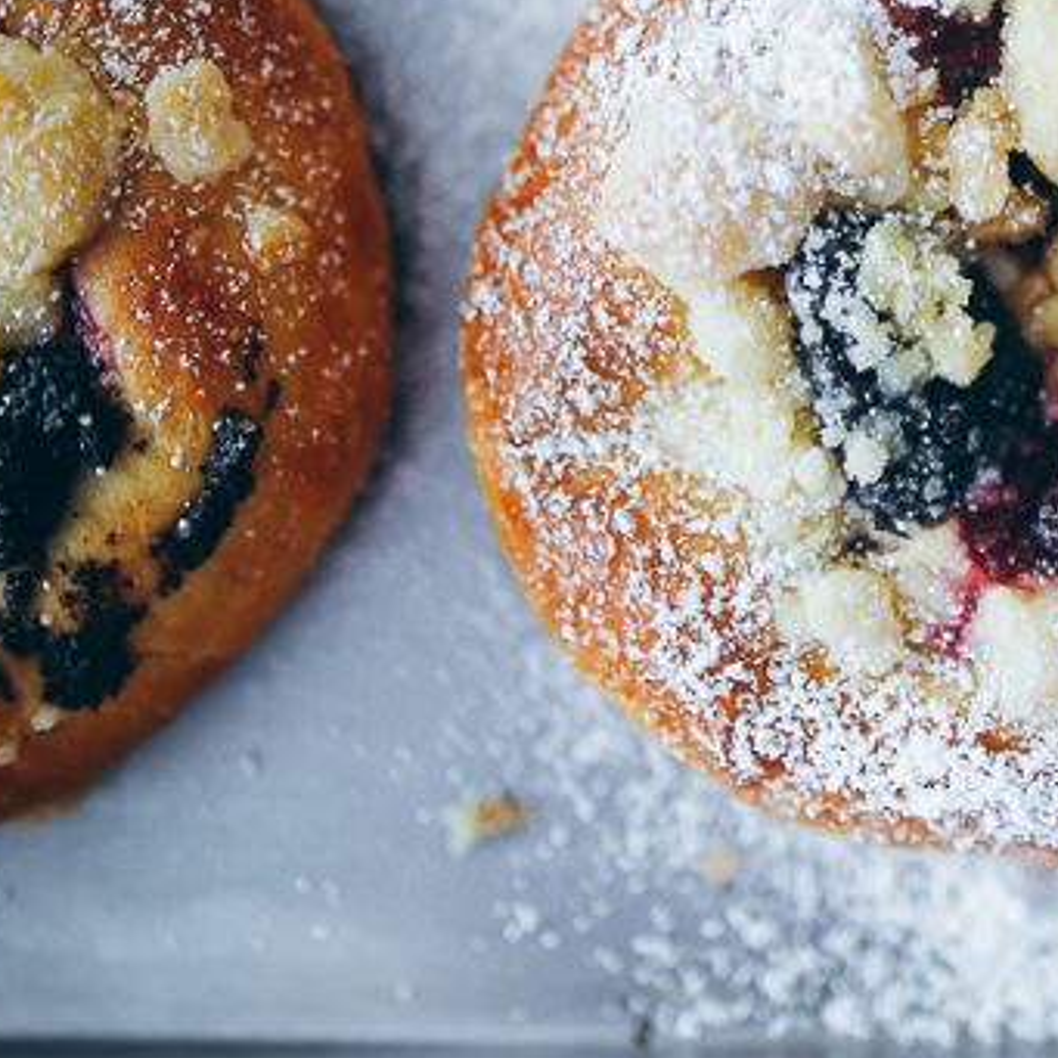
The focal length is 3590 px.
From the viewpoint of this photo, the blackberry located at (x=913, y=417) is 349 millimeters away.
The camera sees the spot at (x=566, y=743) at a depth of 393 millimeters.
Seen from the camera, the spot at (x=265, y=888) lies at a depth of 395 millimeters.
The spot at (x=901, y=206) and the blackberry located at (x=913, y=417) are 21 millimeters apart.
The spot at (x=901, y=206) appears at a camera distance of 352 millimeters.
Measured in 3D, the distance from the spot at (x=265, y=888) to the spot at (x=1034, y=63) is 132 millimeters.
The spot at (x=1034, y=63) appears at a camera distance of 347 millimeters.
